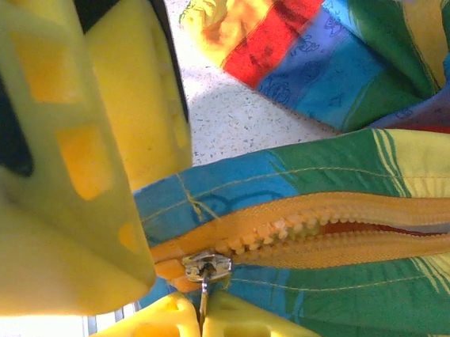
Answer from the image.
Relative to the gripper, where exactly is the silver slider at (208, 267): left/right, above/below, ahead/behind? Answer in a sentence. The three-part move needed to put the fingertips on the silver slider at (208, 267) is 0.1 inches to the right, 0.8 inches up and 0.3 inches back.
